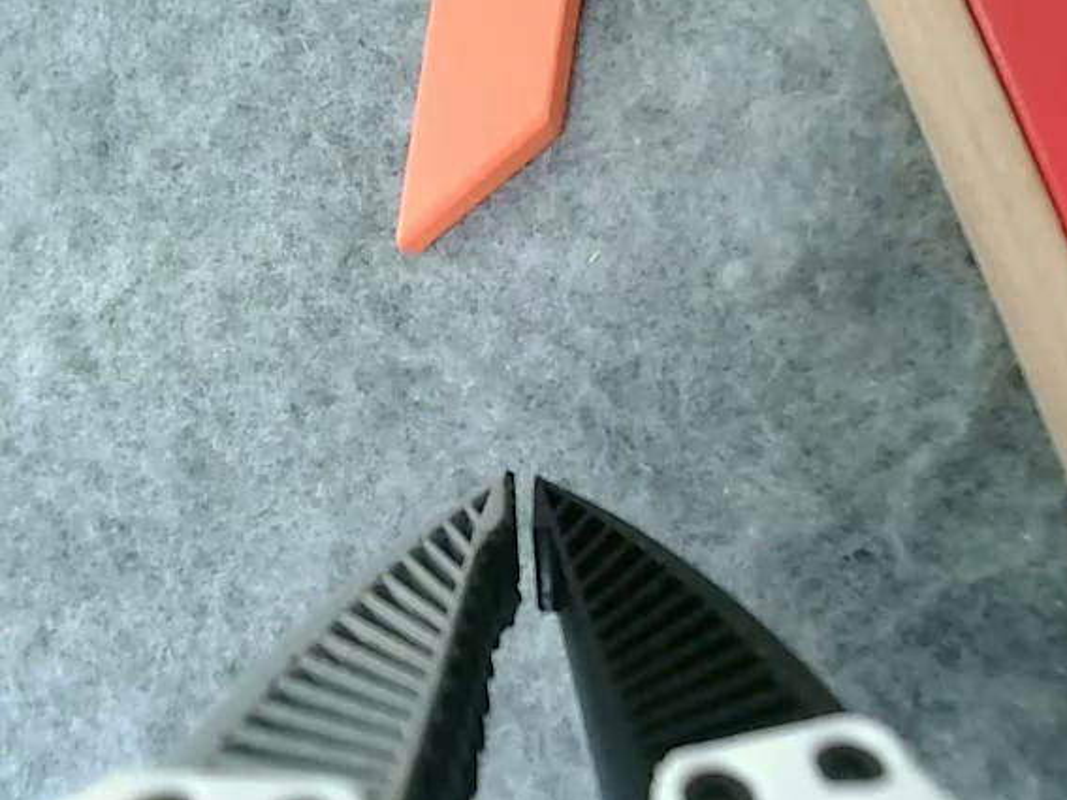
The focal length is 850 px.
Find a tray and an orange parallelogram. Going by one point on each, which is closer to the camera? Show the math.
Tray: at (1017, 256), depth ≈ 12.1 cm
Orange parallelogram: at (493, 78), depth ≈ 14.3 cm
Compare the depths: 12.1 < 14.3
Closer to the camera: tray
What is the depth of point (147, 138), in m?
0.17
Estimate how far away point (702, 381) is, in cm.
13.9
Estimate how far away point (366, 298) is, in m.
0.16
